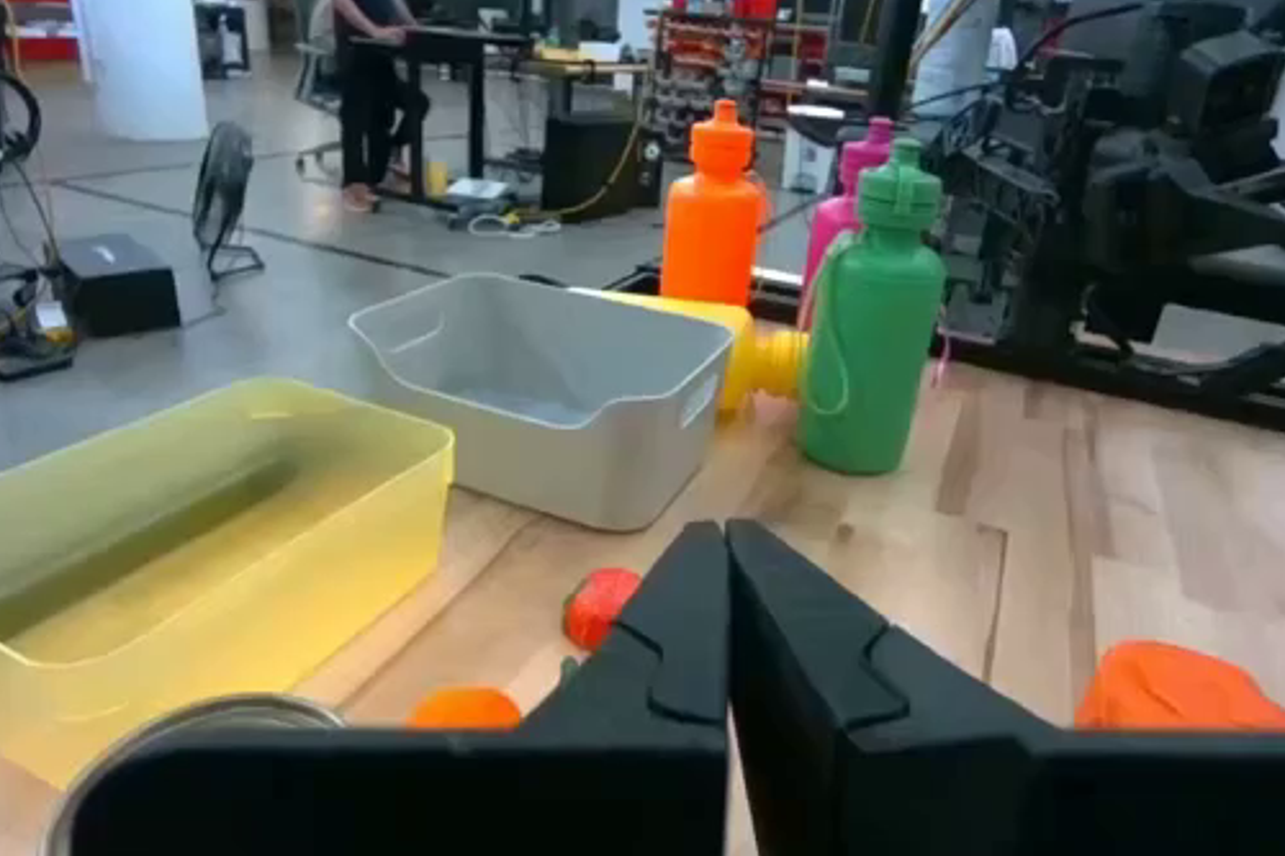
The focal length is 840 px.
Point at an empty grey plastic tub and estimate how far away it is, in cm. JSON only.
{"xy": [553, 399], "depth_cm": 56.5}
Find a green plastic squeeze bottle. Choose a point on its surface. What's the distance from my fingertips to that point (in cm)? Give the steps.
Where the fingertips would meet: at (727, 552), depth ≈ 11.0 cm
Green plastic squeeze bottle: at (872, 322), depth ≈ 47.4 cm
Ahead = object depth - fingertip depth = 47.4 - 11.0 = 36.4 cm
Right of the fingertips ≈ 11.6 cm
Down from the fingertips ≈ -6.7 cm
Straight-line distance = sqrt(ahead^2 + right^2 + down^2) = sqrt(36.4^2 + 11.6^2 + (-6.7)^2) = 38.8 cm
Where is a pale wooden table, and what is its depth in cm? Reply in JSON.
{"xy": [1157, 515], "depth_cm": 50.1}
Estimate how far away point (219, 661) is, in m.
0.279
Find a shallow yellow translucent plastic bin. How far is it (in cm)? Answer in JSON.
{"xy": [127, 553], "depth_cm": 36.3}
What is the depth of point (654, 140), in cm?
494.3
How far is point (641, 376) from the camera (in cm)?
53.3
